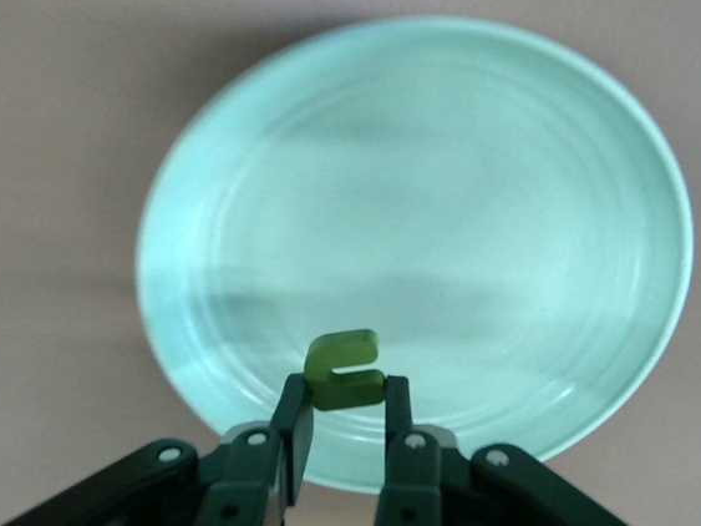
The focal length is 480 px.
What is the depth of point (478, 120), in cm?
16.9
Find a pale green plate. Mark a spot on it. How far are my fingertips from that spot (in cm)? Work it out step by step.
Where the fingertips would meet: pixel (351, 404), depth ≈ 16.4 cm
Pale green plate: pixel (442, 183), depth ≈ 18.0 cm
Ahead = object depth - fingertip depth = 18.0 - 16.4 = 1.6 cm
Right of the fingertips ≈ 3.3 cm
Down from the fingertips ≈ -7.6 cm
Distance = √(ahead² + right² + down²) = √(1.6² + 3.3² + (-7.6)²) = 8.4 cm
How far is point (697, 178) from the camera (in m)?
0.19
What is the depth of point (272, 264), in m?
0.19
